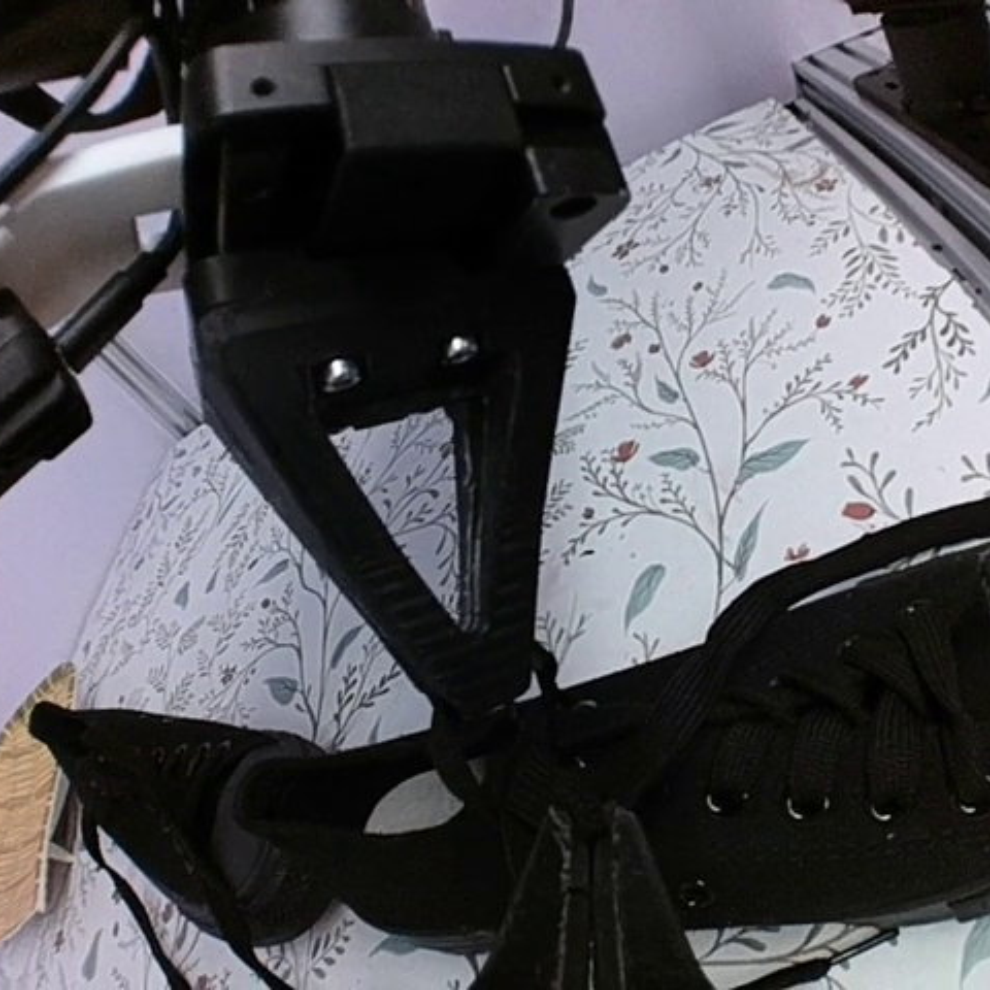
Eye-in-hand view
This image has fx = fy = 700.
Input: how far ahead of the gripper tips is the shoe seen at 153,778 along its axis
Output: 90 mm
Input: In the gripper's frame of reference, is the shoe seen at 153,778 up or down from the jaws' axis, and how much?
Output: down by 115 mm
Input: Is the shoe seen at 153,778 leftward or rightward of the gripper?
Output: left
